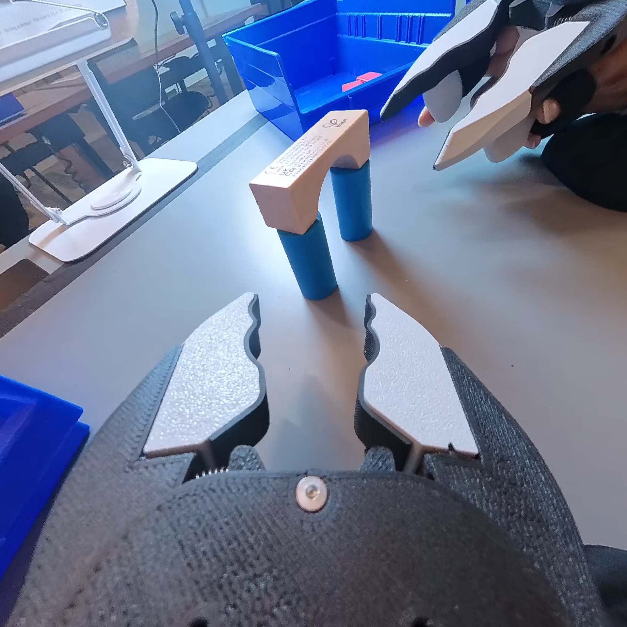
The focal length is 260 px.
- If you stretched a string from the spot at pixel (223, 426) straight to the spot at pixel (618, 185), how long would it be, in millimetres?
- 292 millimetres
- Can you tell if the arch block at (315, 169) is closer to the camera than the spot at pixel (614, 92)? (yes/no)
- Yes
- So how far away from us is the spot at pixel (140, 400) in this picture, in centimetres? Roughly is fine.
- 7 centimetres
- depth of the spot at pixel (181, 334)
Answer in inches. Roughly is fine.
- 8 inches
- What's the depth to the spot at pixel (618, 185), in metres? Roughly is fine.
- 0.19 metres
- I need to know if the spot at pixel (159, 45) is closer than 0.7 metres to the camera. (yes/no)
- No
